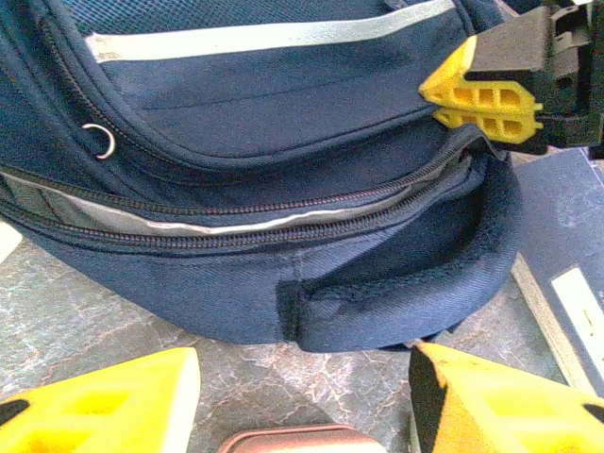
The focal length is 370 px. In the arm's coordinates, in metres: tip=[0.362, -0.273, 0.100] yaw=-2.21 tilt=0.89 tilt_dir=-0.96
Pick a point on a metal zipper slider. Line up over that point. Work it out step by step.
Metal zipper slider: pixel (109, 151)
Where the gripper would land: (236, 369)
Error right in the picture ≈ -0.063 m
Error up in the picture ≈ 0.083 m
Picture right, in the arm's axes = (cos(yaw), sin(yaw)) = (cos(-2.21), sin(-2.21)) = (-0.597, -0.803)
Picture up, in the arm's axes = (-sin(yaw), cos(yaw)) = (0.803, -0.597)
Move = error right × picture right + error up × picture up = -0.063 × (-0.597, -0.803) + 0.083 × (0.803, -0.597) = (0.104, 0.001) m
Goal = tip + move = (0.362, -0.273) + (0.104, 0.001) = (0.466, -0.272) m
Distance to move = √(0.104² + 0.001²) = 0.104 m
Already lined up (within 0.02 m)? 0.104 ≥ 0.02, so no
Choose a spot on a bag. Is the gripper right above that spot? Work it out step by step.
Bag: pixel (240, 162)
Where the gripper would land: (236, 369)
Error right in the picture ≈ -0.010 m
Error up in the picture ≈ 0.086 m
Picture right, in the arm's axes = (cos(yaw), sin(yaw)) = (cos(-2.21), sin(-2.21)) = (-0.597, -0.803)
Picture up, in the arm's axes = (-sin(yaw), cos(yaw)) = (0.803, -0.597)
Move = error right × picture right + error up × picture up = -0.010 × (-0.597, -0.803) + 0.086 × (0.803, -0.597) = (0.075, -0.043) m
Goal = tip + move = (0.362, -0.273) + (0.075, -0.043) = (0.437, -0.316) m
Distance to move = √(0.075² + (-0.043)²) = 0.086 m
Lined up (within 0.02 m)? 0.086 ≥ 0.02, so no
